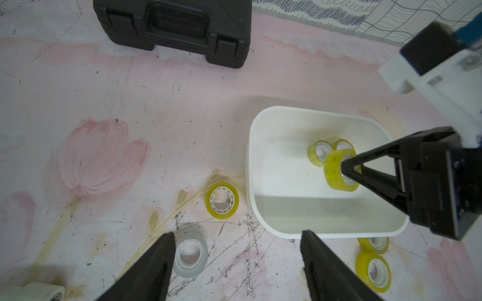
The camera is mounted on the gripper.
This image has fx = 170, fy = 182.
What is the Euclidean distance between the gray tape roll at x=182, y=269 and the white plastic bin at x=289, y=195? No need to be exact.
They're about 0.18 meters apart.
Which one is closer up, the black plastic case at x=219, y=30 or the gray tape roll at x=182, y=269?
The gray tape roll is nearer the lens.
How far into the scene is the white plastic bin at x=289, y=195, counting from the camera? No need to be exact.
That's 0.28 meters.
